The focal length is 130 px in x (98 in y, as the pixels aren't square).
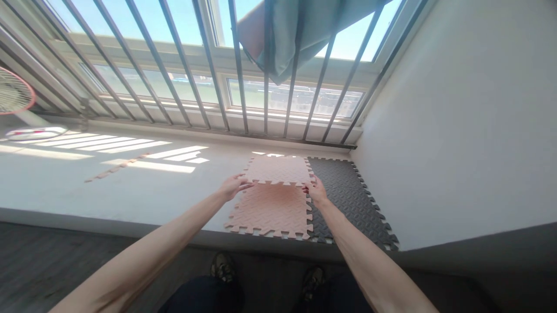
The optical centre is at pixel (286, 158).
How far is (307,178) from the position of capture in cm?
54.9

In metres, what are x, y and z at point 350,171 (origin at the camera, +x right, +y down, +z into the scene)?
(0.367, 0.096, 0.776)

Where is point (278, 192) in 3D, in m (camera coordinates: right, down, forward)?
(-0.038, 0.200, 0.612)

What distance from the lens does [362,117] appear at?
82.0cm

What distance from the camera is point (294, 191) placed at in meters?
0.619

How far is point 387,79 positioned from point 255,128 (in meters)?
0.750

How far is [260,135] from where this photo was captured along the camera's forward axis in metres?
0.870

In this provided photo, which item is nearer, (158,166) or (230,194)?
(230,194)

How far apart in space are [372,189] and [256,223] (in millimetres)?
559

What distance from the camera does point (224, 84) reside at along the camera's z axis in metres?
0.781

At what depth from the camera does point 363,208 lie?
56.8 cm

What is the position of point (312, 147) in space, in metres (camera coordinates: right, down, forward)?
(0.187, -0.110, 0.991)

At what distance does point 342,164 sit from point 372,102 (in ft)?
1.591

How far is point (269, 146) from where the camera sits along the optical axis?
96.0 cm

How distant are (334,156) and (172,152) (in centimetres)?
101.0

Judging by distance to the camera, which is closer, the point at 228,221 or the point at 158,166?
the point at 228,221

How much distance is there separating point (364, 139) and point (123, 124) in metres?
1.538

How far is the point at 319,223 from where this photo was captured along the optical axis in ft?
1.593

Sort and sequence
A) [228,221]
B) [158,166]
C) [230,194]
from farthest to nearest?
[158,166]
[228,221]
[230,194]

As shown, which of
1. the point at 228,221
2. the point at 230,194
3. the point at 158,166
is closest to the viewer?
the point at 230,194

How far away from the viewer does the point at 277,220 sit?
48.0 centimetres

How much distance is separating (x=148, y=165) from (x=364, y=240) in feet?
3.208
